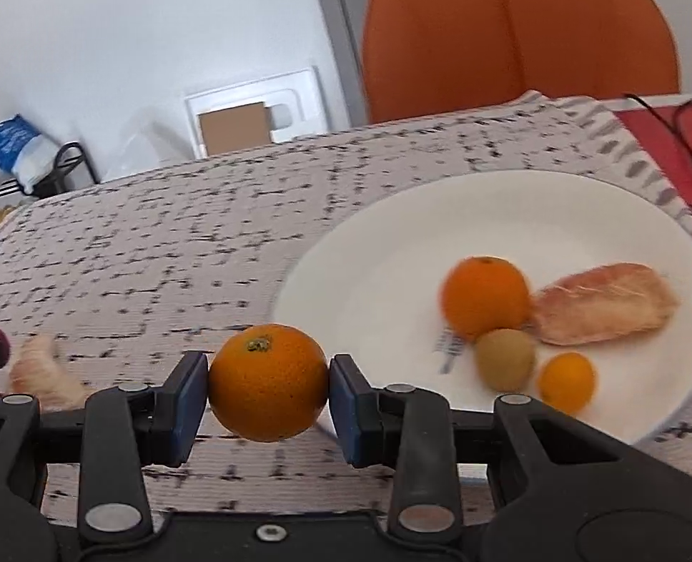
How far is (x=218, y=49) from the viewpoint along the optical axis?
1.628m

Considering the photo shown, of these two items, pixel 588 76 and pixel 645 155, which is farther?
pixel 588 76

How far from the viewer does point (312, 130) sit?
1737mm

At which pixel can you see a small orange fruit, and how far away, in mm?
(566, 382), 194 mm

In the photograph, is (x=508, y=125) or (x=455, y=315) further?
(x=508, y=125)

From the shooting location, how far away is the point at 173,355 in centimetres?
29.7

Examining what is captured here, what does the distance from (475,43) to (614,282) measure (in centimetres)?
58.3

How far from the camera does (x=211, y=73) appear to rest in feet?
5.494

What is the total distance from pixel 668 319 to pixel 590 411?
60mm

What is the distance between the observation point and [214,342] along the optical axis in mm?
299

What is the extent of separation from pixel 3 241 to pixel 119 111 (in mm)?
1461

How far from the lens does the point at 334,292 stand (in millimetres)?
276

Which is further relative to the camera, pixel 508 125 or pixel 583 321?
pixel 508 125

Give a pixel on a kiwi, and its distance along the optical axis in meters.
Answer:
(505, 357), 0.213 meters

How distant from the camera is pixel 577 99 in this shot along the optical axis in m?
0.469

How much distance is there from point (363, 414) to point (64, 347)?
29.0 cm

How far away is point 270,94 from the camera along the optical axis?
169.3 cm

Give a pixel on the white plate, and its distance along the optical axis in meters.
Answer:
[386,249], 0.300 meters

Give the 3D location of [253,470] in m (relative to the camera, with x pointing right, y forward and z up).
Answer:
(-0.038, 0.222, -0.083)

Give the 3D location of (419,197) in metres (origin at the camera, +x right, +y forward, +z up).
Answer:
(0.044, 0.312, 0.049)
